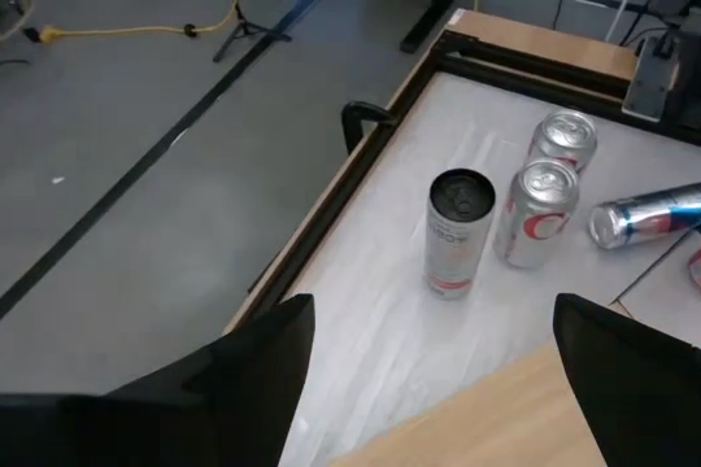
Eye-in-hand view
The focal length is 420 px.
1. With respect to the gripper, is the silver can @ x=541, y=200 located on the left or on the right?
right
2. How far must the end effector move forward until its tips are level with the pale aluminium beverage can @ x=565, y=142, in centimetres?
32.7 centimetres
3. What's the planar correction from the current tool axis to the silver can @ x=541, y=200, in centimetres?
12.5 centimetres to the right, 4.2 centimetres down
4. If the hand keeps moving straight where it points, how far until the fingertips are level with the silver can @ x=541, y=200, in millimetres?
273 millimetres
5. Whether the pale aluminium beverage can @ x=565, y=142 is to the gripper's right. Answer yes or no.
yes
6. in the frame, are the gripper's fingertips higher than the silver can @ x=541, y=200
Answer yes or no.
no
